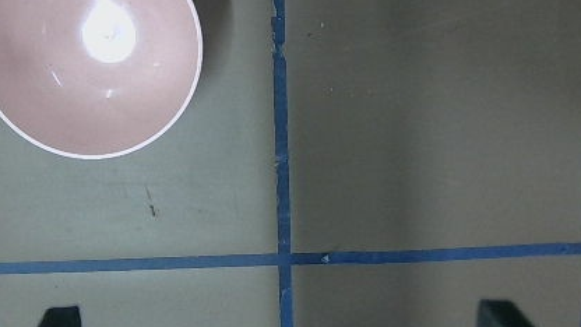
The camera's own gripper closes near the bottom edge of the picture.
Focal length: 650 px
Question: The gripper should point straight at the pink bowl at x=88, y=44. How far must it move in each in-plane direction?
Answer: Adjust 11.3 centimetres left and 5.7 centimetres up.

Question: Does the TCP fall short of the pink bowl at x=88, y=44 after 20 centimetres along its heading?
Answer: Yes

